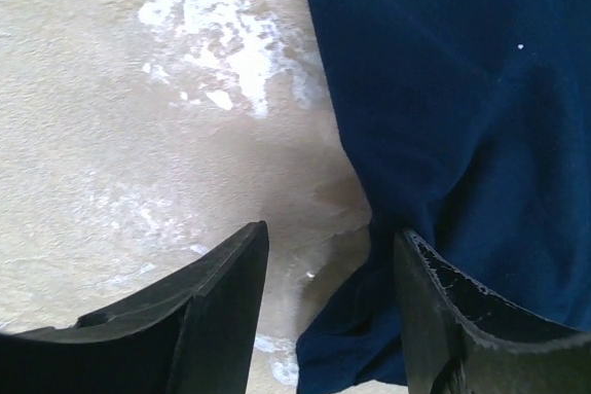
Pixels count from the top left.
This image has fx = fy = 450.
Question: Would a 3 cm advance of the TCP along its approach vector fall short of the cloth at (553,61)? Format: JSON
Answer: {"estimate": true}

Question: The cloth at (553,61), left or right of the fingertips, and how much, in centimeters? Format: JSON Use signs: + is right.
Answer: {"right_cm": 7.4}

